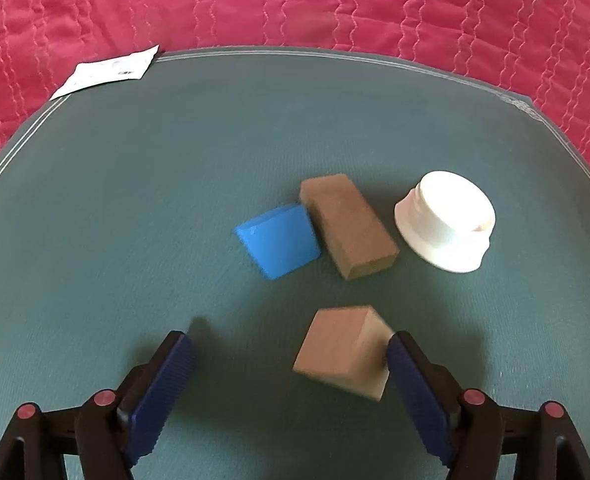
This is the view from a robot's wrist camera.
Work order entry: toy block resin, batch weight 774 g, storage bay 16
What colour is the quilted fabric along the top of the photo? The quilted fabric is red.
Check whether the spot at 495,125 lies at a greater depth than the green mat at pixel 91,226. Answer yes or no. Yes
Depth comparison between the light wooden block at pixel 342,350 and the brown block at pixel 349,226: which is farther? The brown block
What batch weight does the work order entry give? 774 g
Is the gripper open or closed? The gripper is open, with its two fingers spread apart.
Depth reading at the blue wedge at pixel 280,241? 138 millimeters
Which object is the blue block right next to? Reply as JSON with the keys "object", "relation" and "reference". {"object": "blue block", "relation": "next to", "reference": "brown rectangular block"}
How much is the distance from the green mat at pixel 91,226 to the brown block at pixel 349,226? 152 millimeters
